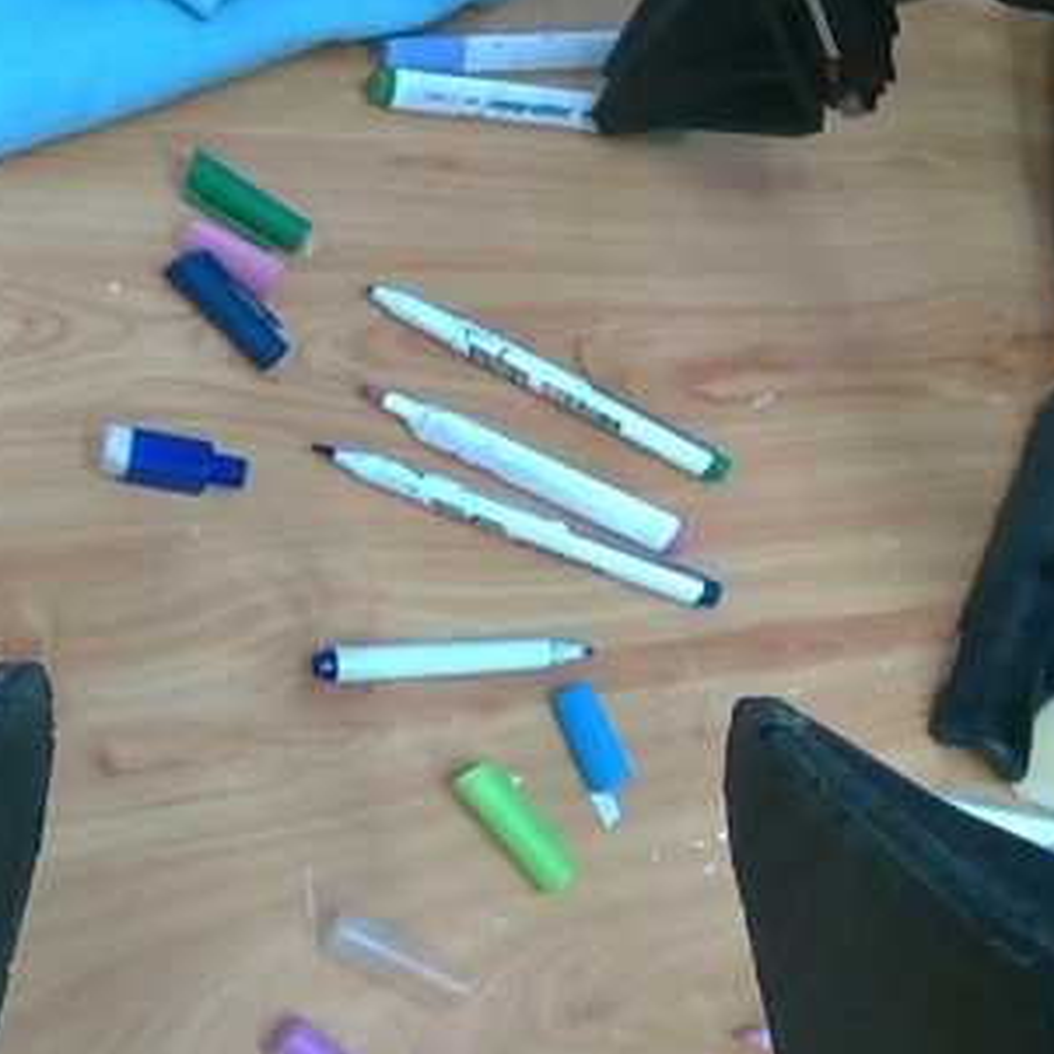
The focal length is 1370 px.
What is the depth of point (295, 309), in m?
0.42
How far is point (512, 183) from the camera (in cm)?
46.6
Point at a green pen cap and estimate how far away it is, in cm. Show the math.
Pixel: (495, 796)
Edges: (473, 769), (568, 881)
Span in the image = sqrt((568 - 473)**2 + (881 - 769)**2) = 147 px
Physical span ~ 4.0 cm
Depth = focal length * physical span / span in the image = 1370 * 4.0 / 147 = 37.3 cm
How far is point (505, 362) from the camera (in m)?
0.43
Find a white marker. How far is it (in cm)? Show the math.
Pixel: (432, 421)
Edges: (362, 390), (684, 544)
Span in the image = sqrt((684 - 362)**2 + (544 - 390)**2) = 357 px
Physical span ~ 11.2 cm
Depth = focal length * physical span / span in the image = 1370 * 11.2 / 357 = 43.0 cm
